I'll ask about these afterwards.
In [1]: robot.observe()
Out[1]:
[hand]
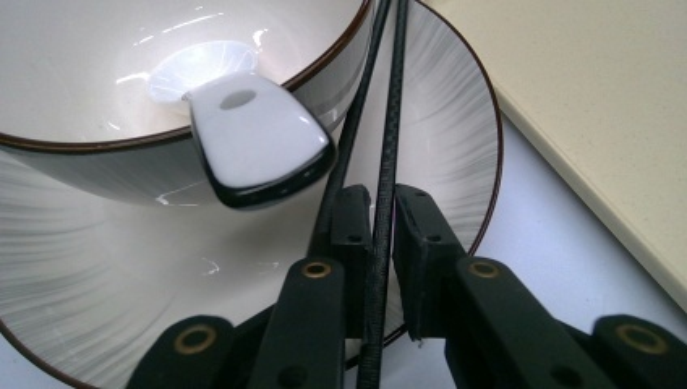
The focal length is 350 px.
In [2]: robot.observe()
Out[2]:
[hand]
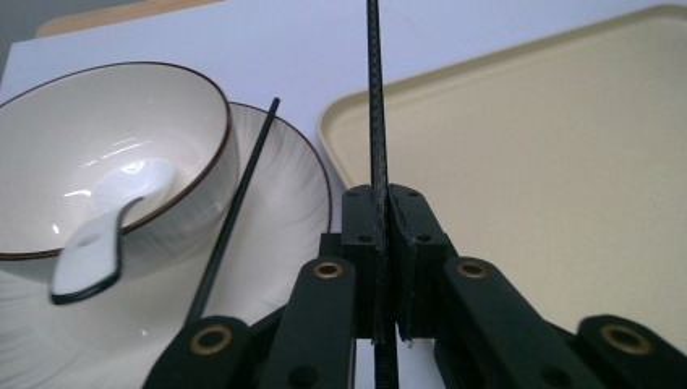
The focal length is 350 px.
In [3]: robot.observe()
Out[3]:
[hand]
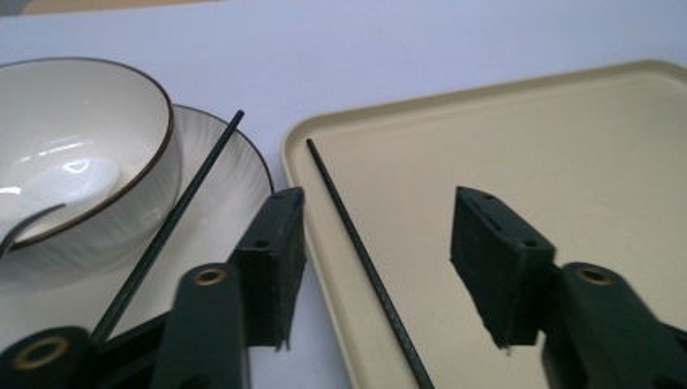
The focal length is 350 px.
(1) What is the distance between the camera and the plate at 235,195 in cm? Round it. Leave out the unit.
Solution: 20
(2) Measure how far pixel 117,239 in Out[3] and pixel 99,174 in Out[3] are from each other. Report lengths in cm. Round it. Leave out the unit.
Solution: 7
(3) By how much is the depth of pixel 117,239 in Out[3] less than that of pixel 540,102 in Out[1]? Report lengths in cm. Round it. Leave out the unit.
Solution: 2
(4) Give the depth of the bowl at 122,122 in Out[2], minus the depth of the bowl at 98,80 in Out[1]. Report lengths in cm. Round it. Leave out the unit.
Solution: 7
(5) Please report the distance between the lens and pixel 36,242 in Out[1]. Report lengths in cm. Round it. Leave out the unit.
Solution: 12
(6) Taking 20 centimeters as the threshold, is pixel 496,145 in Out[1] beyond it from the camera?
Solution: No.
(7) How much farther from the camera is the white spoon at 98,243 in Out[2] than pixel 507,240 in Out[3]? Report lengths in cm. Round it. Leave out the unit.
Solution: 3
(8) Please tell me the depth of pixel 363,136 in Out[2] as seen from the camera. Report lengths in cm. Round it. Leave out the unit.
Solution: 24
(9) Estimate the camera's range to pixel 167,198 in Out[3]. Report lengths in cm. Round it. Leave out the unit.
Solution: 15
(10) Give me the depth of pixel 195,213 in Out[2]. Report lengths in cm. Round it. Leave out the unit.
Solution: 14
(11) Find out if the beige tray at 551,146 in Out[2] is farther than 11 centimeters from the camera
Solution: Yes.
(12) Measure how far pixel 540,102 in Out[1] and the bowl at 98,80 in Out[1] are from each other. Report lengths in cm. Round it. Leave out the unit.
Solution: 18
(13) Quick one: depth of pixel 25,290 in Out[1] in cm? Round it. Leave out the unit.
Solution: 11
